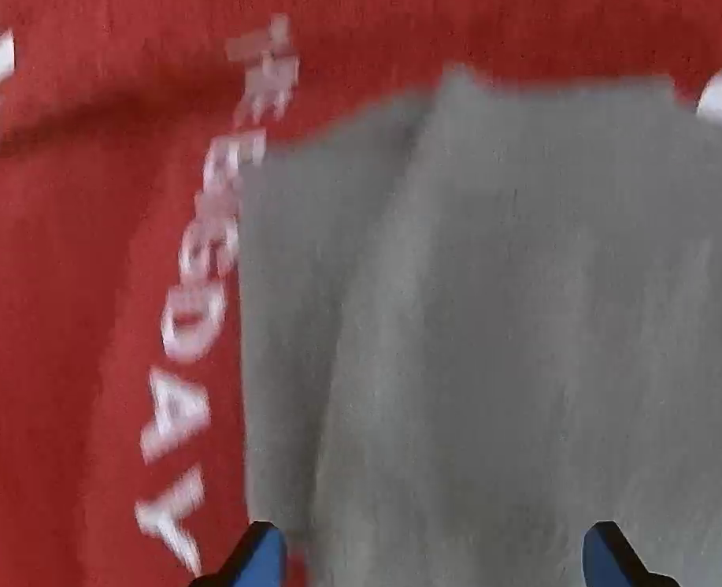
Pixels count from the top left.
The photo places the point at (376, 234) at a depth of 160 millimetres.
The camera sees the point at (523, 310) at a depth of 144 millimetres.
In this image, the depth of the point at (646, 250) is roughly 148 millimetres.
